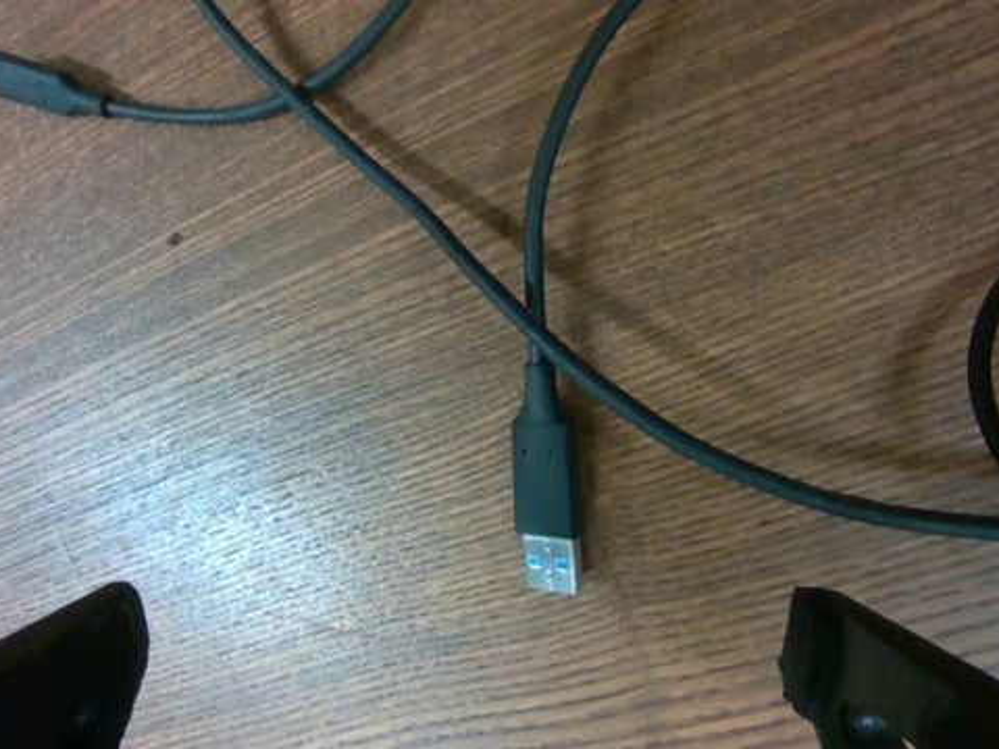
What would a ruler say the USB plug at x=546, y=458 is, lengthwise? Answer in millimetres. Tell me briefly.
The longest measurement of the USB plug at x=546, y=458 is around 49 millimetres.

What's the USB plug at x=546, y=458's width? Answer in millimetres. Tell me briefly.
The width across the USB plug at x=546, y=458 works out to 13 millimetres.

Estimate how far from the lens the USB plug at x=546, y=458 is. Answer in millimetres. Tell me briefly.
The USB plug at x=546, y=458 lies at roughly 142 millimetres from the camera.

